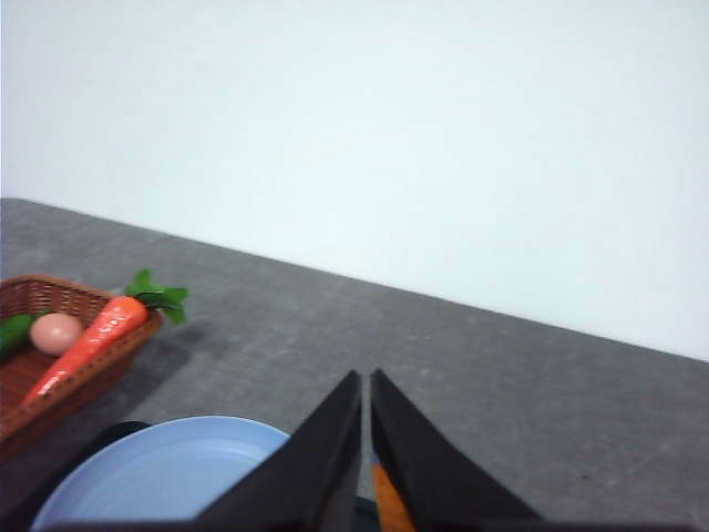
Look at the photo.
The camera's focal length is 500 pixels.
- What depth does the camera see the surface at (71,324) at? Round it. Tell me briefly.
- Maybe 52 cm.
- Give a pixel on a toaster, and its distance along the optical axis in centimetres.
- No toaster in view, so I can't say.
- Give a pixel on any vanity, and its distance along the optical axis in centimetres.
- I can't see the vanity here.
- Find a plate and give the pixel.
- (167,478)
